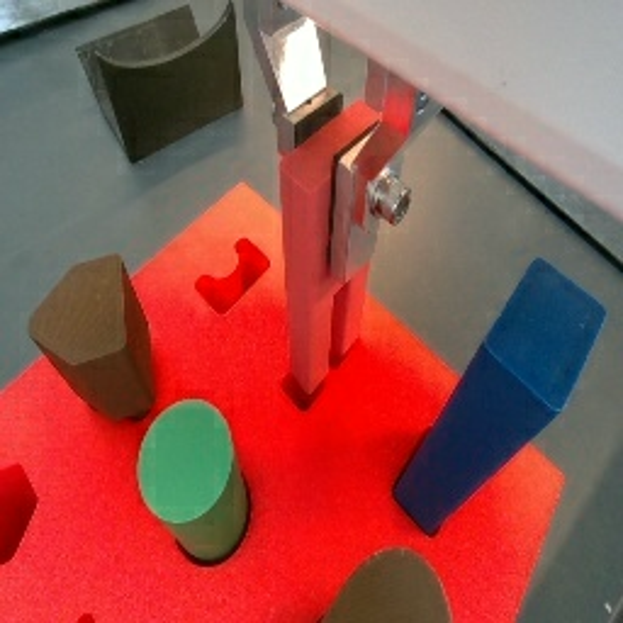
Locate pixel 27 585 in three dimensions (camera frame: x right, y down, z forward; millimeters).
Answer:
(-114, 84, 156)

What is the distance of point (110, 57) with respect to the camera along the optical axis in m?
0.37

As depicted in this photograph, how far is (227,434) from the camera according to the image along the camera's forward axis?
135 mm

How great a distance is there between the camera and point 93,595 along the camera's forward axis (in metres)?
0.15

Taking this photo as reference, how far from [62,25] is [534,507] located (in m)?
0.58

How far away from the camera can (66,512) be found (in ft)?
0.55

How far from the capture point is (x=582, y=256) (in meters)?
0.31

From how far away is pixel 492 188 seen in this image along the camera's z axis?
343mm

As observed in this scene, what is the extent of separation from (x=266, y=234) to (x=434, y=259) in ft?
0.47

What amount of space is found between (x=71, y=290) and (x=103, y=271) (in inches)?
0.54

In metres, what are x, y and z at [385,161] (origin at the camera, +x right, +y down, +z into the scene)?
(0.025, -0.035, 0.116)

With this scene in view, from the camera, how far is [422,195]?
0.34 m

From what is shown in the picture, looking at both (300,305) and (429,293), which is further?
(429,293)

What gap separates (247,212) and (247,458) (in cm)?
12.5

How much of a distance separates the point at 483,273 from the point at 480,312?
0.099 feet

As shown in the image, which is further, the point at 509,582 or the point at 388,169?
the point at 509,582

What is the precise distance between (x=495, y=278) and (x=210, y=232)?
8.57 inches

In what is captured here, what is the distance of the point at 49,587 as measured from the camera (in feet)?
0.51

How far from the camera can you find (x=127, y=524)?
0.17 meters

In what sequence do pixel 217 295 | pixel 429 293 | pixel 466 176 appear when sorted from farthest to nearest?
pixel 466 176 > pixel 429 293 > pixel 217 295

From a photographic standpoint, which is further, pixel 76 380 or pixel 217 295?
pixel 217 295

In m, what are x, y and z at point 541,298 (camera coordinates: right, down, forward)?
(0.063, -0.003, 0.101)

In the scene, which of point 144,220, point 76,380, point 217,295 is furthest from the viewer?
point 144,220
